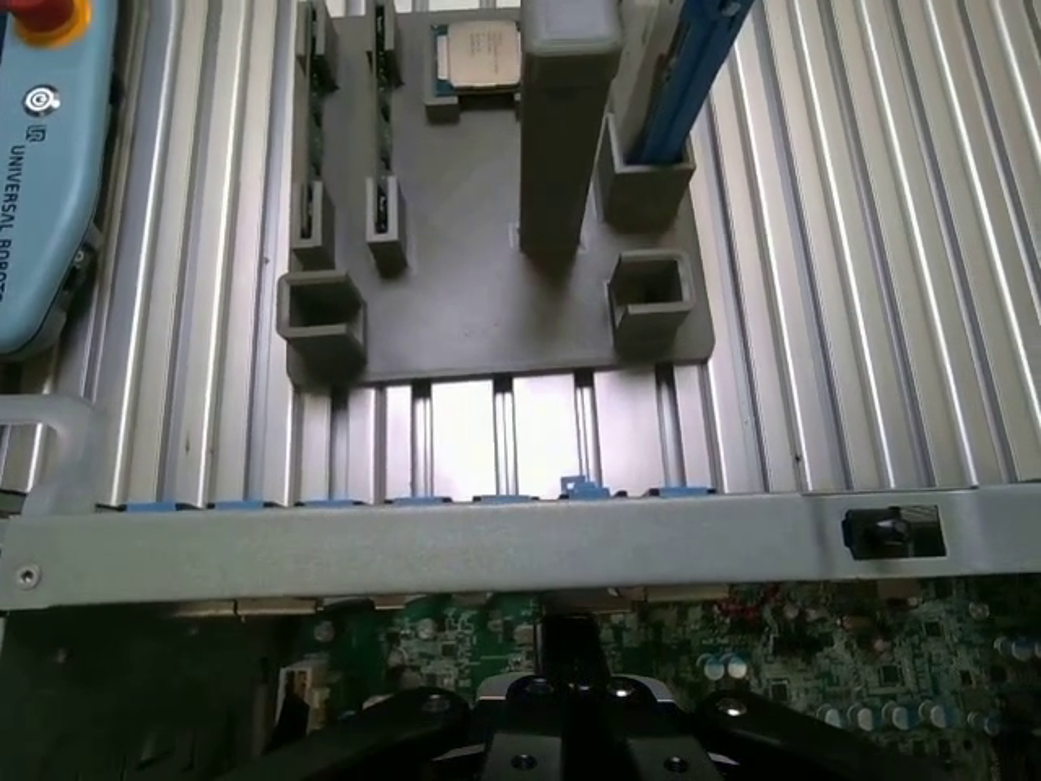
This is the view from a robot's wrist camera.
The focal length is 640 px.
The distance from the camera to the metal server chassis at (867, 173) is 34.6 cm.
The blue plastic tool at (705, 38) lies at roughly 22.2 cm from the camera.
